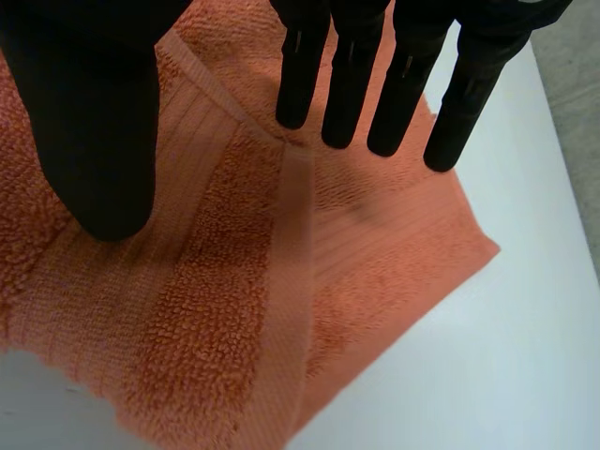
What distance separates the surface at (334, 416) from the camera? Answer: The surface at (334, 416) sits about 16.0 cm away.
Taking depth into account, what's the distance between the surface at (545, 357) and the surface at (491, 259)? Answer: Estimated: 10.0 cm.
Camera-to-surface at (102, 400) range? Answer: Estimated at 11.3 cm.
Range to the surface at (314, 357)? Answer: Roughly 15.5 cm.
